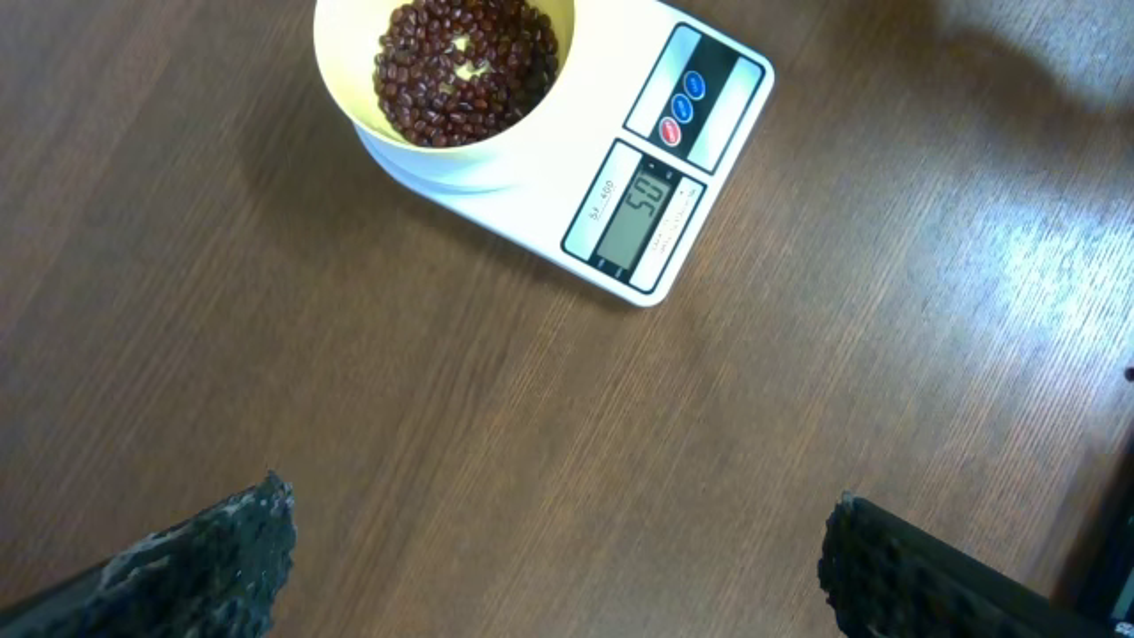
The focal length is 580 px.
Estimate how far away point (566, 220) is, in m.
0.305
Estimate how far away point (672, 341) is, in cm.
31.8
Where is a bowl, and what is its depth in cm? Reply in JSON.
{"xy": [351, 41], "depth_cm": 27.0}
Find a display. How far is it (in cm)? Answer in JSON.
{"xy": [635, 215], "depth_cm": 30.6}
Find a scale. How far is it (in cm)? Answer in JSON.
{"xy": [651, 107], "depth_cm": 30.8}
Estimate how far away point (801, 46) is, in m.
0.327
